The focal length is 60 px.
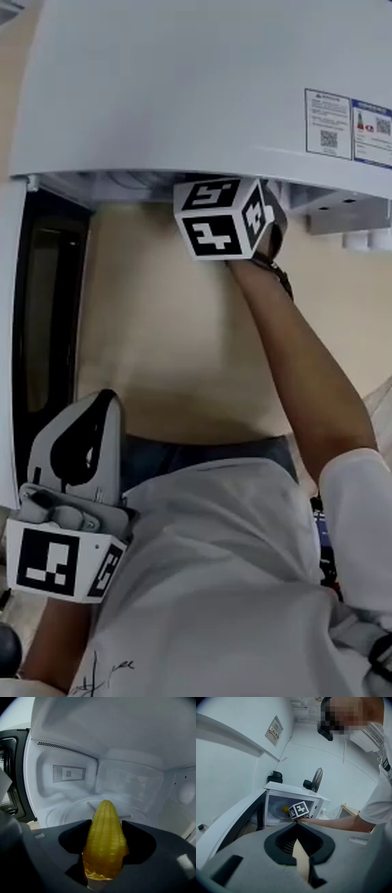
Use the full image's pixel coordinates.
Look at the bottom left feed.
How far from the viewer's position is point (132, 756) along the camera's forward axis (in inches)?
6.39

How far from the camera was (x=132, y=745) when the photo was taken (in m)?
0.111

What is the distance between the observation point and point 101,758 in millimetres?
247

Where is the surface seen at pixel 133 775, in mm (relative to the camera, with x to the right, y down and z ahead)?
(153, -84, 215)

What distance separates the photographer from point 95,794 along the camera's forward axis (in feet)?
0.970

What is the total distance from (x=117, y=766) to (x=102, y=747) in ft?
0.361

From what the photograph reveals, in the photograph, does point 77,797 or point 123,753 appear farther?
point 77,797

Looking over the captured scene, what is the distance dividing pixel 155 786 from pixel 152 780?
1.17 inches

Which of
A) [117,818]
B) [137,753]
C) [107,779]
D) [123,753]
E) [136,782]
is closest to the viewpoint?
[117,818]

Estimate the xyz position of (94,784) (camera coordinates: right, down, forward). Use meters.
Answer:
(-0.021, -0.058, 0.318)

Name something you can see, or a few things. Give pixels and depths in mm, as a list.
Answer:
- corn (105, 835): 67 mm

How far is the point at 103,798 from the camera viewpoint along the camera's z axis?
25.5 cm

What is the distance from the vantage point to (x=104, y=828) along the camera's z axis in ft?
0.251

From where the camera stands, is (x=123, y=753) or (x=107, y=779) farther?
(x=107, y=779)

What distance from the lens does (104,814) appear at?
0.099m

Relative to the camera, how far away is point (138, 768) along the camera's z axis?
0.194m

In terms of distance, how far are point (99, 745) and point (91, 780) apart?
0.173 meters

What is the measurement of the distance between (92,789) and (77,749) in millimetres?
197
